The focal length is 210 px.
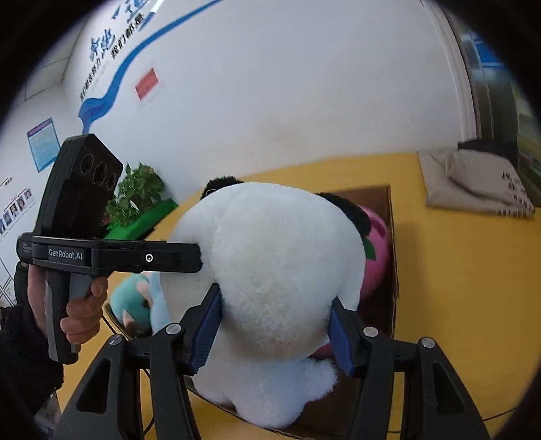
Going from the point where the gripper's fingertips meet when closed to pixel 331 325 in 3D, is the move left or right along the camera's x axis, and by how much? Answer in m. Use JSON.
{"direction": "right", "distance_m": 0.030}

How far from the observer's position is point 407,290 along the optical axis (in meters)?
0.223

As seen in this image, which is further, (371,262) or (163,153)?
(163,153)

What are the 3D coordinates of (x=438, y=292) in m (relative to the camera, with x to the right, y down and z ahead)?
(0.213, 0.075, 0.197)

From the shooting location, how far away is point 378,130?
0.593 metres

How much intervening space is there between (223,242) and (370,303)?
6.78 inches

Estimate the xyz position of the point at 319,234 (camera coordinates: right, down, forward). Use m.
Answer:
(0.026, 0.000, 0.113)

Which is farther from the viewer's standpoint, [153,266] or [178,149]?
[178,149]

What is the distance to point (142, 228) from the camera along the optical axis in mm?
1122

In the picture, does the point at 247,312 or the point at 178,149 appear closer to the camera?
the point at 247,312

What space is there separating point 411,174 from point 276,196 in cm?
51.8

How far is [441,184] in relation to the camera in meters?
0.323

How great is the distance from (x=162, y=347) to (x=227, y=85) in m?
0.916

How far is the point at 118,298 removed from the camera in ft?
0.871

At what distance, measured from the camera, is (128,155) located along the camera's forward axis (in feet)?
3.984

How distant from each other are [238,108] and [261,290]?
0.849 metres

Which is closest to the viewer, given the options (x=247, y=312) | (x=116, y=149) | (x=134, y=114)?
(x=247, y=312)

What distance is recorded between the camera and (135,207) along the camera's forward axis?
121.4cm

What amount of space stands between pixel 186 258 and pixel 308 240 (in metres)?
0.074

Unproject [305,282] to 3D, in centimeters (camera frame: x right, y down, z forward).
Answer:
(1.8, 2.6, 10.7)

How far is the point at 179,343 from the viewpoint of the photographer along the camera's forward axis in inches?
2.75

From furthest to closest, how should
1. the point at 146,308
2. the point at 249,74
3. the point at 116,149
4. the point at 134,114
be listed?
the point at 116,149 > the point at 134,114 > the point at 249,74 > the point at 146,308

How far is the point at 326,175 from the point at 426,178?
31.9cm

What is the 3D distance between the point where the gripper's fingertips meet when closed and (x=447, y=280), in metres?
0.247

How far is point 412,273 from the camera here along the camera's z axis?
0.240 metres

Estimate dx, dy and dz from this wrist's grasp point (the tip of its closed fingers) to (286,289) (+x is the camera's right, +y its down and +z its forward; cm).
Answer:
(0.7, -0.7, -2.2)

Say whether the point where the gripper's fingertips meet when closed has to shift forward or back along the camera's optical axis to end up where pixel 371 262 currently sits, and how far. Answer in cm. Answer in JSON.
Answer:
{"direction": "forward", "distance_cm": 5.4}
